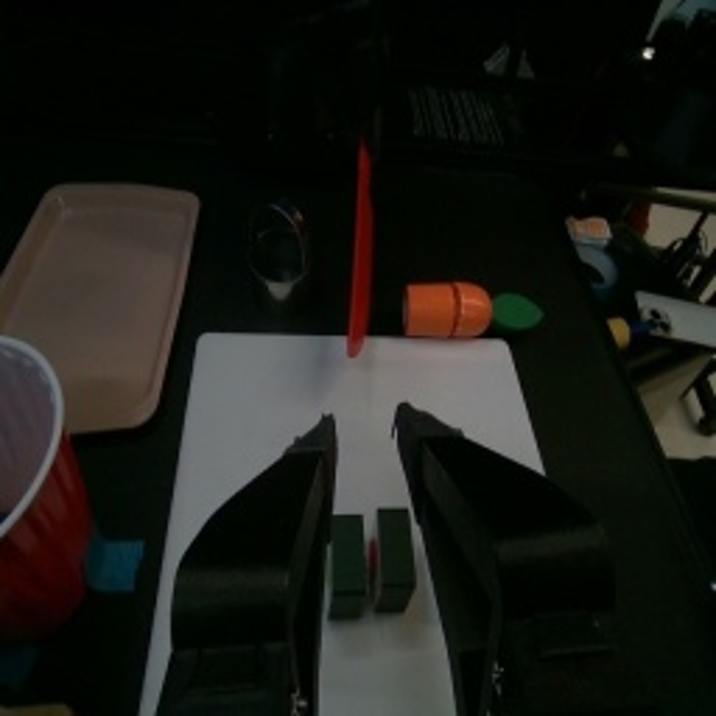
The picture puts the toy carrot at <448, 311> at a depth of 35 cm.
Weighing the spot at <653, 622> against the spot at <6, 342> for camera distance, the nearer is the spot at <6, 342>.
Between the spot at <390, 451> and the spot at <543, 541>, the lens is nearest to the spot at <543, 541>.
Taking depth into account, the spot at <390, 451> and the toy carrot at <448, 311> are 10 cm apart.
